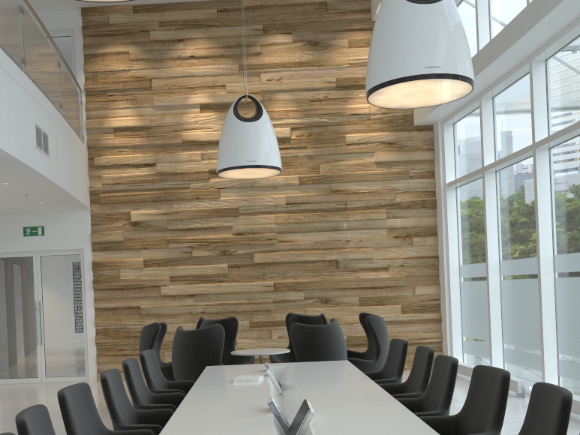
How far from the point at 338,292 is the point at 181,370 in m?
4.80

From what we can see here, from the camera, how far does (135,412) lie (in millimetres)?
4941

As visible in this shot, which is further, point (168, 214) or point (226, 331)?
point (168, 214)

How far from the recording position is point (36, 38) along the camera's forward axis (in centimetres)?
875

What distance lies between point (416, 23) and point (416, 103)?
778mm

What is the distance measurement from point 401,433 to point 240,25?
9997mm

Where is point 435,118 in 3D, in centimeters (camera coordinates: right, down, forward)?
(244, -165, 1159)

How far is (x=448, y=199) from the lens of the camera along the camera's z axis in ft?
38.1

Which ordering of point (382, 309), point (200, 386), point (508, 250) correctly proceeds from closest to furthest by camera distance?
point (200, 386), point (508, 250), point (382, 309)

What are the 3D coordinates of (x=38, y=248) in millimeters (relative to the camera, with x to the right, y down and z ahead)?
(-4518, 550, 11776)

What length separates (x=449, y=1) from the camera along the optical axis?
5544mm

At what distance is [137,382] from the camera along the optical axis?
5569mm

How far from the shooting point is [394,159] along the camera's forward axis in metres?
11.9

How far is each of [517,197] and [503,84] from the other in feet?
5.17

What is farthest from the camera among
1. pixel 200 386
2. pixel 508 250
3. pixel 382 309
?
pixel 382 309

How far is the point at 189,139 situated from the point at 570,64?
20.9 feet

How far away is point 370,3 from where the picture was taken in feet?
40.2

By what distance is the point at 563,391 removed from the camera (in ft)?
10.7

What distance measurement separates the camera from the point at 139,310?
11.7m

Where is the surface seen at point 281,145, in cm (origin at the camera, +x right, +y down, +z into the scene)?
(-15, -127, 1199)

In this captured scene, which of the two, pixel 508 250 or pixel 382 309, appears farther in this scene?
pixel 382 309

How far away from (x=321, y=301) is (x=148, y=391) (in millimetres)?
6247

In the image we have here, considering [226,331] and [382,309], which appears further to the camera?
[382,309]
